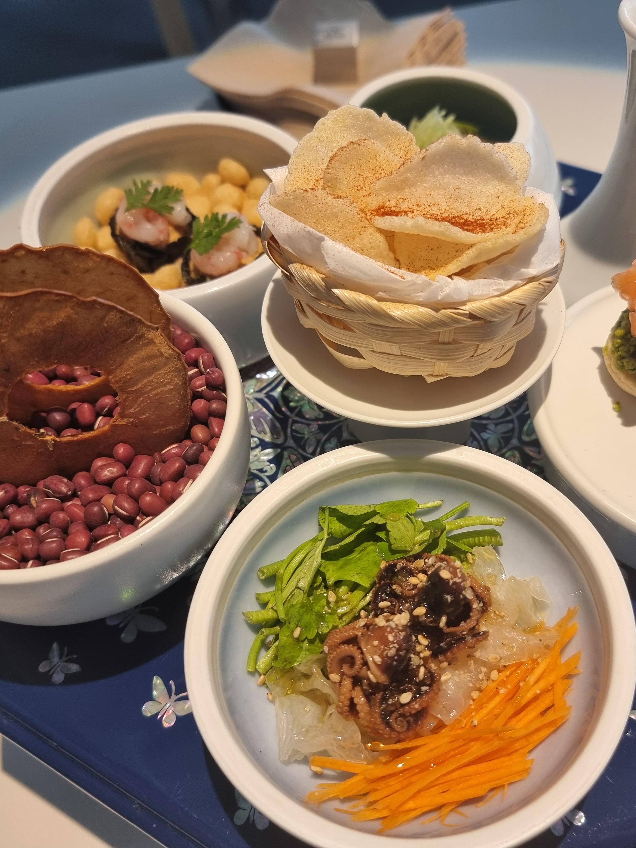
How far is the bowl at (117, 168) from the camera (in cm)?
28.9
